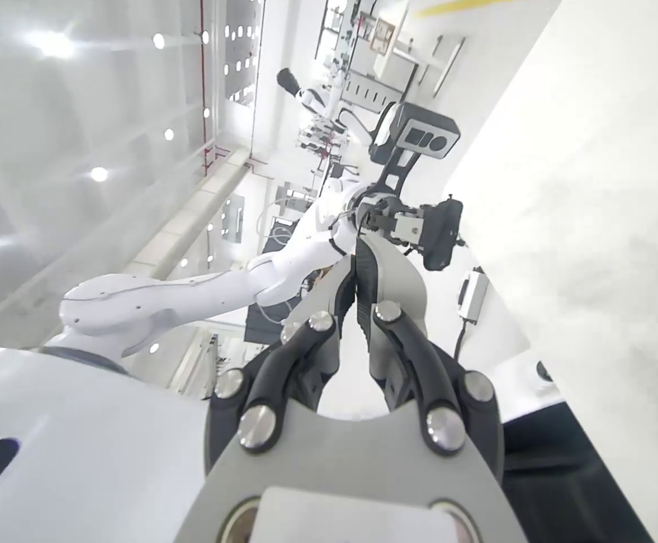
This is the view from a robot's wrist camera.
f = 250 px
Compute the depth of the spot at pixel (369, 163) in camera coordinates.
Answer:
3.88 m
Would the spot at pixel (170, 164) be more than 7.9 m from the camera in this shot? True or false?
Answer:
false
Please determine how far apart the spot at pixel (551, 400) and the spot at pixel (625, 532) are.
Answer:
0.21 m
I'd like to know the distance between the spot at pixel (156, 251) and the spot at pixel (278, 475).
Answer:
6.23 m
Is it the case that the spot at pixel (278, 475) lies farther from the camera than the spot at pixel (551, 400)? True or false?
Answer:
false
